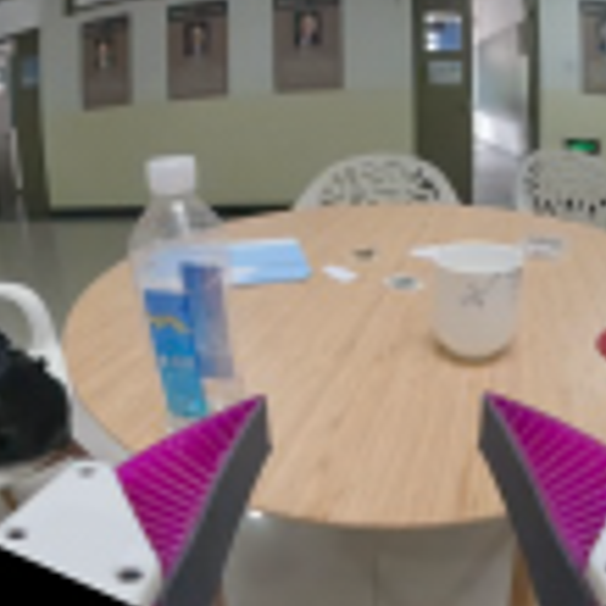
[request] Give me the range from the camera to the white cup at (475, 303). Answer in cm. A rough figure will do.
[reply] ~42 cm
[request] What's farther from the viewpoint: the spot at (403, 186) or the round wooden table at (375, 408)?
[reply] The spot at (403, 186)
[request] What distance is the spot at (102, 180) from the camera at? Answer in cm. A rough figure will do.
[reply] ~452 cm
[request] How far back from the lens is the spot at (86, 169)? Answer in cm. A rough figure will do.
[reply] ~449 cm
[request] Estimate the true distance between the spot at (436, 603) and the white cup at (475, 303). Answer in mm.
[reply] ~915 mm
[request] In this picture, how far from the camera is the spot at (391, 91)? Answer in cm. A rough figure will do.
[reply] ~381 cm
